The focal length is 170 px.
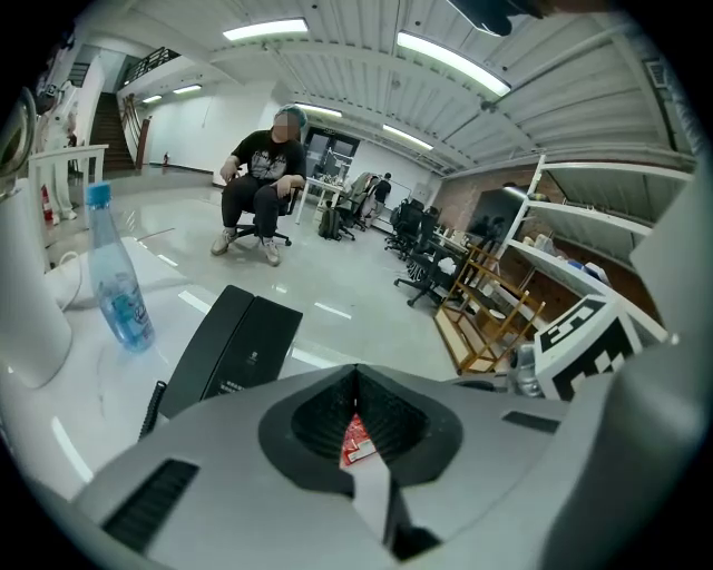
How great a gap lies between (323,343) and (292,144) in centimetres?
137.7

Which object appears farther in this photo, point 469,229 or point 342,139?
point 342,139

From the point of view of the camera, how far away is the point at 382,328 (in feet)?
3.708

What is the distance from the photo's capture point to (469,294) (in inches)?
45.24

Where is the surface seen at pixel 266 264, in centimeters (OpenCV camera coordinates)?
(-69.1, -16.1, 123.9)

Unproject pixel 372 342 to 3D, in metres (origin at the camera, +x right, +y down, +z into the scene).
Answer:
(0.111, 0.350, 0.984)

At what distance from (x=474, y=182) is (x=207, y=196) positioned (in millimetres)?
5307

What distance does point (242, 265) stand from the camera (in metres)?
1.102

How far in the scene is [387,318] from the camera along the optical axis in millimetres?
1248

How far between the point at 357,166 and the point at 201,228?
13.892 feet

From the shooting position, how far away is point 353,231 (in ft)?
12.223

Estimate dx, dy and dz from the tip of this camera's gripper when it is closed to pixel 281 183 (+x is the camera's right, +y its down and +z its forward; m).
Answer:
(-0.487, -0.723, 0.846)

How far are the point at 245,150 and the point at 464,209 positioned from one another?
3.828 metres

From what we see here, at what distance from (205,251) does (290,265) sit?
0.701 m

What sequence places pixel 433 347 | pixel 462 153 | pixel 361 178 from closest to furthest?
pixel 433 347
pixel 361 178
pixel 462 153

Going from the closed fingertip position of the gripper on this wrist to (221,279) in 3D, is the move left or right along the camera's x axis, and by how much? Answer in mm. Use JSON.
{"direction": "left", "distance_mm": 838}

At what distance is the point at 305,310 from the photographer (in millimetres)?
999

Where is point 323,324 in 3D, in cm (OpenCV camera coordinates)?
(-17.8, 23.3, 95.5)

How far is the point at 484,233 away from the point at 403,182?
324.3cm

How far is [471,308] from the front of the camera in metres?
2.042

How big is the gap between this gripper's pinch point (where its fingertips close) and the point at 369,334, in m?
0.963

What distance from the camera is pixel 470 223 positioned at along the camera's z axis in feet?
6.983

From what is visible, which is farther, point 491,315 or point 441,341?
point 441,341

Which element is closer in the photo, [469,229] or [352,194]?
[469,229]

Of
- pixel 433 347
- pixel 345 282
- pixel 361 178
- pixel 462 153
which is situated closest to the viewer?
pixel 433 347

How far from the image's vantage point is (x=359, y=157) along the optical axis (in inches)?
157.07

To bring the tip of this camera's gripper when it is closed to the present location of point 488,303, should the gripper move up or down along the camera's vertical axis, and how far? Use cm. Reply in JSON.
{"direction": "down", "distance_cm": 8.9}
